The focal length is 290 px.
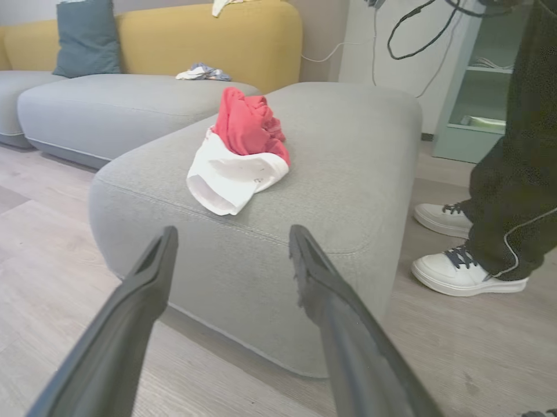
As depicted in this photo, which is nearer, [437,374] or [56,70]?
[437,374]

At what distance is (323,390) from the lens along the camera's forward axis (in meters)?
0.53

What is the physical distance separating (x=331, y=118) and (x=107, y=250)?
1.875 ft

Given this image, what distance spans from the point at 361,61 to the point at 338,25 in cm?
34.1

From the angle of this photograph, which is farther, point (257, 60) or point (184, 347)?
point (257, 60)

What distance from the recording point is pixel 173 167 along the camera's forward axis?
470mm

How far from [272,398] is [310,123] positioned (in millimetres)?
553

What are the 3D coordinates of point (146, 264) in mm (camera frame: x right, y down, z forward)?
(-42, 18, 87)

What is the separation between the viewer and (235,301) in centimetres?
41.7

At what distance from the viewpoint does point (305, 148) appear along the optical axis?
0.53 meters

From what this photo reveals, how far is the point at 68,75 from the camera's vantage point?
1463mm

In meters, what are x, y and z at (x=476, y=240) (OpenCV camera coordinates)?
(0.469, 0.077, 0.735)

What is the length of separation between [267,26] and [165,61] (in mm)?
593

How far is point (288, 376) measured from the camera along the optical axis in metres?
0.55

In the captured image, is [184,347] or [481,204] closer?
[184,347]

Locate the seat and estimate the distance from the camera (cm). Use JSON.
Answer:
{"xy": [336, 186], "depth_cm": 43.7}

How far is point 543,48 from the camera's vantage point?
51.3cm

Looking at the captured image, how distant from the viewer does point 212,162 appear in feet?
1.27
